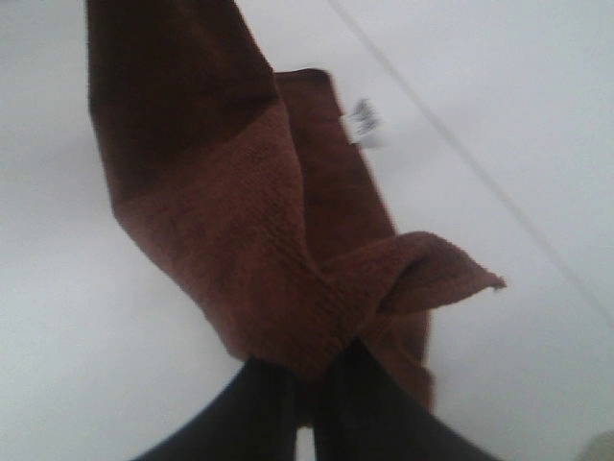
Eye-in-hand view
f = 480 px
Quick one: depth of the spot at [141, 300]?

260 mm.

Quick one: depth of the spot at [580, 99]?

409 mm.

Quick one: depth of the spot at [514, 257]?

332 mm.

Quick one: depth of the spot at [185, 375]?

255 mm.

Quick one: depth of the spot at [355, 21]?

374 mm.

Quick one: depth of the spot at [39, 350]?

240 mm.

